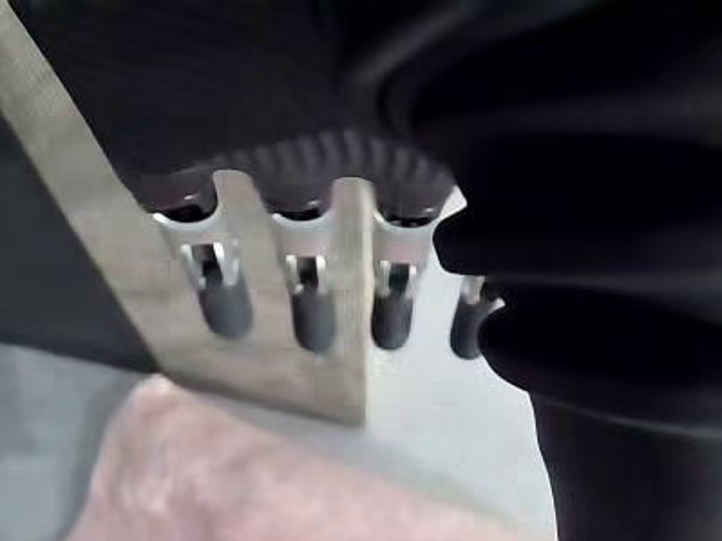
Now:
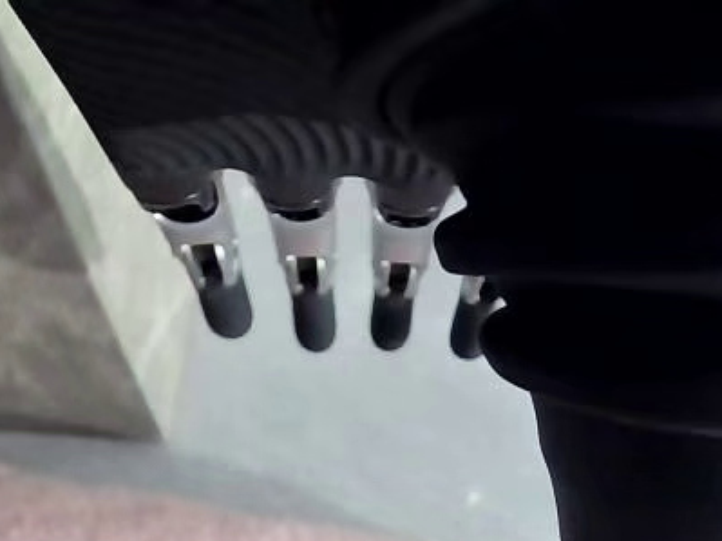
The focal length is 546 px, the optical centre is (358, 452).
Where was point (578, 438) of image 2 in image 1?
on the gripper
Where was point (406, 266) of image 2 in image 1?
on the gripper
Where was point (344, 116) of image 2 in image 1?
on the gripper
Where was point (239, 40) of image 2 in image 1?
on the gripper
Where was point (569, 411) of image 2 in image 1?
on the gripper
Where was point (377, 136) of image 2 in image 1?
on the gripper
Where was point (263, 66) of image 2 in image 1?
on the gripper
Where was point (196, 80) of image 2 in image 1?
on the gripper
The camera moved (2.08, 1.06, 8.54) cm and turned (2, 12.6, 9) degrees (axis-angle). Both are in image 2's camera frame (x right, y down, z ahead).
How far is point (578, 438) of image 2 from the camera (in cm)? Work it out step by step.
Match in image 1: it moves with the camera, so can't triangulate
Depth ≈ 6.3 cm
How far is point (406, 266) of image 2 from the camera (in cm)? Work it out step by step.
Match in image 1: it moves with the camera, so can't triangulate
Depth ≈ 14.6 cm
